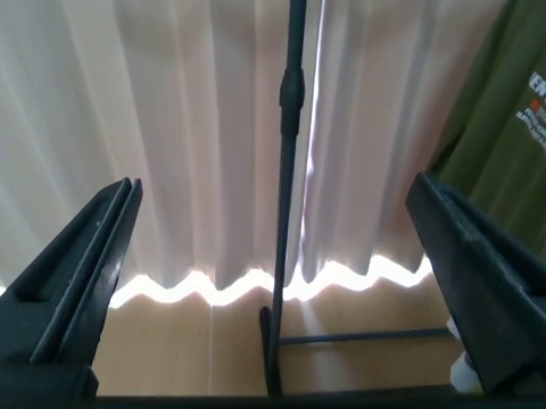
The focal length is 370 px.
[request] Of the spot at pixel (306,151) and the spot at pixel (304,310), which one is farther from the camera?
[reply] spot at pixel (304,310)
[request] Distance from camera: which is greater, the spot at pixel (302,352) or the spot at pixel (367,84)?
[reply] spot at pixel (302,352)
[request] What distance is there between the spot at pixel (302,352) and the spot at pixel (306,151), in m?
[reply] 0.548
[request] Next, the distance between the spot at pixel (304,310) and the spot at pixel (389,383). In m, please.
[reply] 0.291
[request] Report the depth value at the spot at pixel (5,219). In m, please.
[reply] 0.962
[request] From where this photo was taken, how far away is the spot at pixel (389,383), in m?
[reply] 0.970
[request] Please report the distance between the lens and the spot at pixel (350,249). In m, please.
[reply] 1.125
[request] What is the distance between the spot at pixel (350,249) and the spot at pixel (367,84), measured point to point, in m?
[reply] 0.503
